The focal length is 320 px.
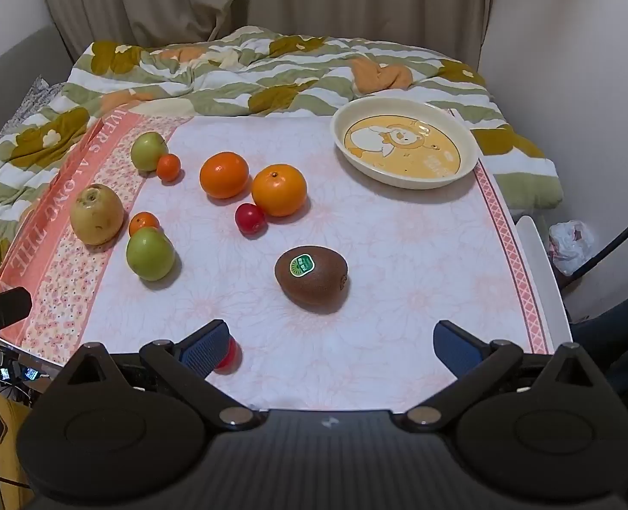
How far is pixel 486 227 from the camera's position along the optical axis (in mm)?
336

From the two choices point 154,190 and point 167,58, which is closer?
point 154,190

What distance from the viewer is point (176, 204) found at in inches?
14.31

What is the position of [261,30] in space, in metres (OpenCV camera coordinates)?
(-0.248, -0.998, 1.159)

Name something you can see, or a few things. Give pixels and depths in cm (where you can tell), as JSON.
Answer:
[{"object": "cream oval dish", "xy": [403, 144], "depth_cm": 41.4}, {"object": "small red fruit", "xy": [230, 356]}, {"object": "green sticker", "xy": [301, 266], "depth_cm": 26.6}, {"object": "pale floral tablecloth", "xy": [367, 283], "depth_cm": 30.0}]

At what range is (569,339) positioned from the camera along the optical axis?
21.6 centimetres

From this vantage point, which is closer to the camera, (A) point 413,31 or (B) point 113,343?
(B) point 113,343

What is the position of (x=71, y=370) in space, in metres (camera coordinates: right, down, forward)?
(-0.066, 0.032, 0.064)

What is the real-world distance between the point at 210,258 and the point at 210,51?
3.595 feet

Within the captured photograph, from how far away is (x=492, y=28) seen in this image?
37.05 inches

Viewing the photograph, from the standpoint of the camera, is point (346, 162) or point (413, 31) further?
point (413, 31)

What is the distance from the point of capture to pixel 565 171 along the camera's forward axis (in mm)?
704

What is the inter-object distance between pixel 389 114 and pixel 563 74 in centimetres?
71.7

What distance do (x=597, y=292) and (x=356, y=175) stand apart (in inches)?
28.93

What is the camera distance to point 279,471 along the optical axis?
0.043m

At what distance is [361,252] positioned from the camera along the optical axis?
320 millimetres

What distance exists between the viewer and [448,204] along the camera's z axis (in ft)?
1.169

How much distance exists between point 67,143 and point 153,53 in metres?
0.480
